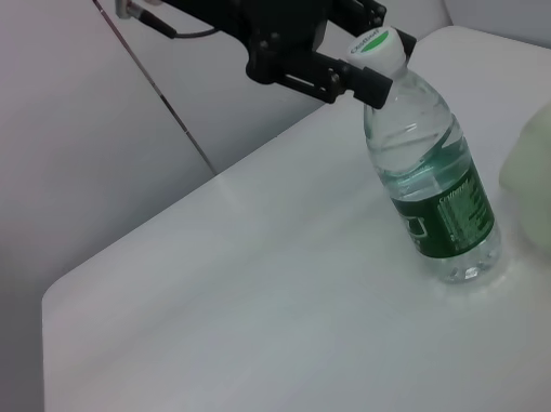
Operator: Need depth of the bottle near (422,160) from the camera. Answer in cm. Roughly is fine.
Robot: Looks like 40 cm.
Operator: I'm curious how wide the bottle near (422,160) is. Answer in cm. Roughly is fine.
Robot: I'd put it at 6 cm.
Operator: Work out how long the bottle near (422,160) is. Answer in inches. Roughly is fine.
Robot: Somewhere around 7 in.
